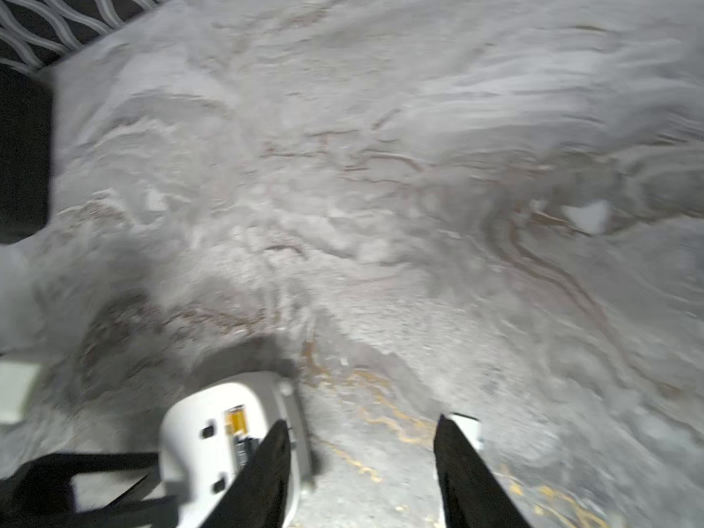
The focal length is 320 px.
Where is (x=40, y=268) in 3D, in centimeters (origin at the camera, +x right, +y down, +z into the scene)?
(-35.7, 0.5, 37.9)

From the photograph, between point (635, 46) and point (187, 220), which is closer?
point (635, 46)

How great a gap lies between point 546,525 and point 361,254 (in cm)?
18.1

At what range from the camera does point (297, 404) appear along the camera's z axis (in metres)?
0.23

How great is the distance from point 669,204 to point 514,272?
3.47 inches

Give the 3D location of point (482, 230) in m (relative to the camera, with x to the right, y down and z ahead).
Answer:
(0.086, -0.021, 0.203)

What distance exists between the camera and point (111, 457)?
0.20 metres

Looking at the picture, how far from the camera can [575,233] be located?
18.3 centimetres

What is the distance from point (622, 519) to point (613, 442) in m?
0.03

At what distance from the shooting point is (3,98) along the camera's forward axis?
0.37 meters

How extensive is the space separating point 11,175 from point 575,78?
0.54 metres

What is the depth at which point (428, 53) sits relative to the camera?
0.24 metres

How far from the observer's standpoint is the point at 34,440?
33.1 cm

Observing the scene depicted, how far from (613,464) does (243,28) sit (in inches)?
17.04

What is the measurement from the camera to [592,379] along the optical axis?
16.9 cm

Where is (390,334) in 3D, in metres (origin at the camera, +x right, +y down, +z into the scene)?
(0.027, 0.044, 0.214)

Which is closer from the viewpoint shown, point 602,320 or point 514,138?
point 602,320

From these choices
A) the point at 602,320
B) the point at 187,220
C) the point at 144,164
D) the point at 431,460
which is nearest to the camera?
the point at 602,320

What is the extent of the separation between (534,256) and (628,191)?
0.06 m

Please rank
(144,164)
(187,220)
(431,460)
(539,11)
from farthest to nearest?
(144,164)
(187,220)
(539,11)
(431,460)

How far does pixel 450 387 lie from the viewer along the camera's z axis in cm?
19.5

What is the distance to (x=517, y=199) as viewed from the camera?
0.652ft
